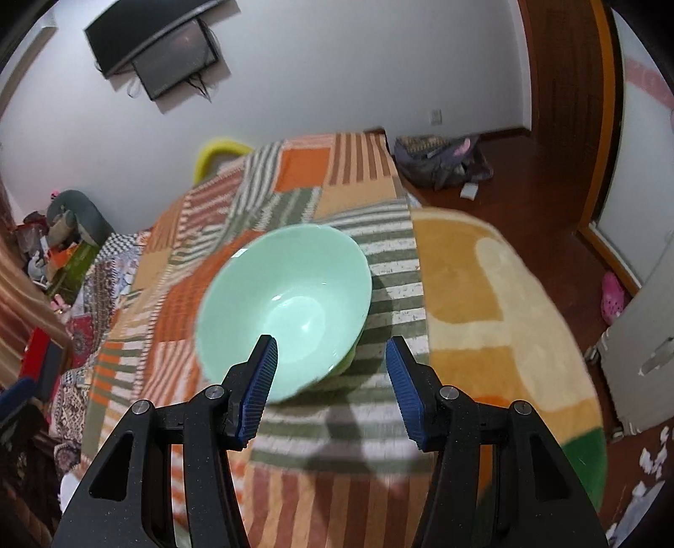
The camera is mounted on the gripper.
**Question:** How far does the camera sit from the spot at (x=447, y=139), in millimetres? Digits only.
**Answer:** 1084

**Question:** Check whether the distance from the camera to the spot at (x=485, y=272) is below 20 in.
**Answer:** Yes

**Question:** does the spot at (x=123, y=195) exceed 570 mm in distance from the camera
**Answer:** Yes

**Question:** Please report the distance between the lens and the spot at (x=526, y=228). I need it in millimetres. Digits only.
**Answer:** 899

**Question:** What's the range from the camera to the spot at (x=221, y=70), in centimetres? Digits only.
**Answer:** 86.3

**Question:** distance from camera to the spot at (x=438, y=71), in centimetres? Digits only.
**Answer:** 103.2

